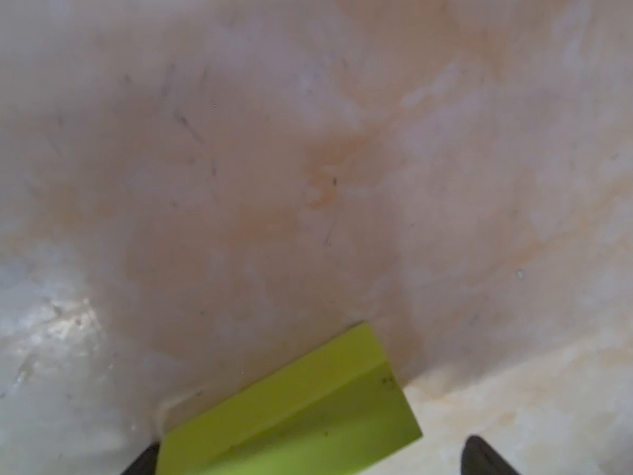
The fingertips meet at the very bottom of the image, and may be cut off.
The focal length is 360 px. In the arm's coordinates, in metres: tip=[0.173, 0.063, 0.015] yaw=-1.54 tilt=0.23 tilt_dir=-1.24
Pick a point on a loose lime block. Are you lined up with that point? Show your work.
Loose lime block: pixel (286, 449)
Going straight down, the gripper lands at: (309, 469)
Error right in the image ≈ -0.007 m
Error up in the image ≈ 0.011 m
Image right, in the arm's axes = (cos(yaw), sin(yaw)) = (cos(-1.54), sin(-1.54)) = (0.031, -1.000)
Image up, in the arm's axes = (-sin(yaw), cos(yaw)) = (1.000, 0.031)
Move = error right × image right + error up × image up = -0.007 × (0.031, -1.000) + 0.011 × (1.000, 0.031) = (0.011, 0.007) m
New position = tip + move = (0.173, 0.063) + (0.011, 0.007) = (0.184, 0.070) m
Length of the move = √(0.011² + 0.007²) = 0.013 m
Lined up (within 0.02 m)? 0.013 < 0.02, so yes
